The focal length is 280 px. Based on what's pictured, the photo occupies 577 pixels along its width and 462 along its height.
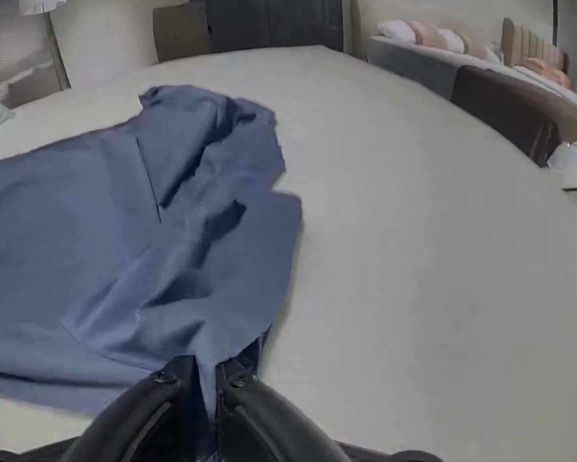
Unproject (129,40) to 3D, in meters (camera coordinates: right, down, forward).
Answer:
(-1.323, -1.782, 1.925)

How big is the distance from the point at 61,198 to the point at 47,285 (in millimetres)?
113

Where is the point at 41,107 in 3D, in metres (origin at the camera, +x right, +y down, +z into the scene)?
(-0.896, -0.494, 0.718)

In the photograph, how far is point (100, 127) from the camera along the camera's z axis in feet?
1.321

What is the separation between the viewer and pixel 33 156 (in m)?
0.311

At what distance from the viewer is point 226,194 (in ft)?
0.701

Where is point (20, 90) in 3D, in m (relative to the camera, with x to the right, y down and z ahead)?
(-1.935, -1.135, 1.297)

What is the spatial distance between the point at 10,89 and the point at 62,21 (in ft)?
3.238

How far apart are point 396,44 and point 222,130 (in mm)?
2346

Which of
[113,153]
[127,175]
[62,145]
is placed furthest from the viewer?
[62,145]

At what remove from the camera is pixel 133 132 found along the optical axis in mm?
317

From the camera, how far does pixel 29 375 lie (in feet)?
0.318

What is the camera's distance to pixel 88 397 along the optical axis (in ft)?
0.333

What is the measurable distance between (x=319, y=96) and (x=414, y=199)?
12.01 inches

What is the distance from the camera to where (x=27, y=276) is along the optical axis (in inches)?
5.88

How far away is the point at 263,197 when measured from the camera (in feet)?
0.711

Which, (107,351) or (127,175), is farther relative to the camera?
(127,175)

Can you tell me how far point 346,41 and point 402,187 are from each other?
2983mm

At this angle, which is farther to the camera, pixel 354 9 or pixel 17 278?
pixel 354 9

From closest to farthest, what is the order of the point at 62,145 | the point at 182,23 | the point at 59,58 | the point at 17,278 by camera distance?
the point at 17,278 → the point at 62,145 → the point at 182,23 → the point at 59,58

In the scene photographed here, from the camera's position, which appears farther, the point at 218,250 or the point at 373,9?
the point at 373,9

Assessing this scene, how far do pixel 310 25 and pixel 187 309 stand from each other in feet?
9.904

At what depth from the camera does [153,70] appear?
2.884 ft
